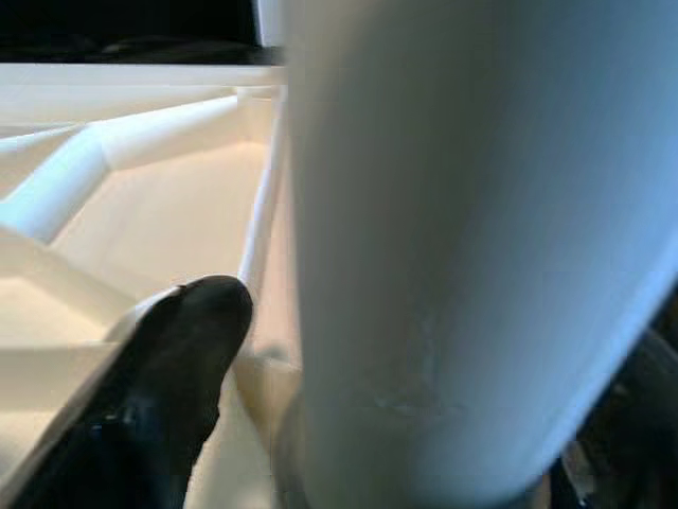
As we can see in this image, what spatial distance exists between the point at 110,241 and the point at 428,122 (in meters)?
0.19

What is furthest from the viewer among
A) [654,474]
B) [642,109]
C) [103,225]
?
[103,225]

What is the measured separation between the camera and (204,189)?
25.2 centimetres

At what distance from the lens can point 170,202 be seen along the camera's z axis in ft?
0.80

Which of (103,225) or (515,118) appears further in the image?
(103,225)

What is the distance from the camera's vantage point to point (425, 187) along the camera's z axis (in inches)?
2.74

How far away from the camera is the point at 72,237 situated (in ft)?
0.70

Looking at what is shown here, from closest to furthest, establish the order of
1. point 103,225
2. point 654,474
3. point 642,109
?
point 642,109 < point 654,474 < point 103,225

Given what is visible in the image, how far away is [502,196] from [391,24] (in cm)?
3.0

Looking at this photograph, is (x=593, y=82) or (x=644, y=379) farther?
(x=644, y=379)

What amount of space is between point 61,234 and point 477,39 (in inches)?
8.97

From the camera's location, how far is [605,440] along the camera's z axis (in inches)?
2.50

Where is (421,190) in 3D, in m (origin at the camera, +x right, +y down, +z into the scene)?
(0.013, -0.010, 0.070)

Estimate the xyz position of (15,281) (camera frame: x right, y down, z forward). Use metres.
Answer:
(-0.141, 0.014, 0.185)

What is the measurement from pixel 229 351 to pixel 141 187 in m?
0.20

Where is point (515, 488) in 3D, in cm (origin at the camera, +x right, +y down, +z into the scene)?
(2.6, 3.5, 6.2)

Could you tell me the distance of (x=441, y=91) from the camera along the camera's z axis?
0.205 feet

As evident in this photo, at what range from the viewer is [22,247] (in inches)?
7.35

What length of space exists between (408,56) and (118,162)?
0.831 feet

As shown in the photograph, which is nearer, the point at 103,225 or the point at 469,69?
the point at 469,69

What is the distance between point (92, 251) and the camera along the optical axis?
0.659 ft

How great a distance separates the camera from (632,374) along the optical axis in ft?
0.20

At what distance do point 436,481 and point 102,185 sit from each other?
26.0 centimetres
